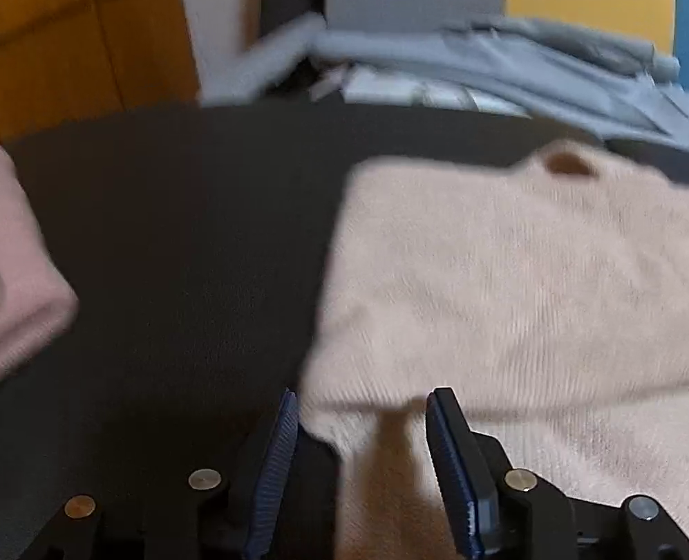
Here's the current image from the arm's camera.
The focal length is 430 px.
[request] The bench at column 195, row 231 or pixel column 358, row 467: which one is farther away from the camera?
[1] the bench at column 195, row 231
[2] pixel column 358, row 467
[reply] 1
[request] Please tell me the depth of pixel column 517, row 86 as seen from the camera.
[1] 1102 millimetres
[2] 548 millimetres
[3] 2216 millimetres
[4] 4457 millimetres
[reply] 2
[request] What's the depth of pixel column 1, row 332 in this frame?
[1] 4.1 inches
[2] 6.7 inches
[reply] 2
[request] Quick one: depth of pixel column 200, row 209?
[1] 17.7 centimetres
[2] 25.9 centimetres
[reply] 2
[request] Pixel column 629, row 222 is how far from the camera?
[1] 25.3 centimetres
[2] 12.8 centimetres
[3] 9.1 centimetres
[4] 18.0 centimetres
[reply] 4
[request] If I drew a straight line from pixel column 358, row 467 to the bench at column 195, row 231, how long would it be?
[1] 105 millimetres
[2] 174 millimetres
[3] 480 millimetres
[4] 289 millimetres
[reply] 2
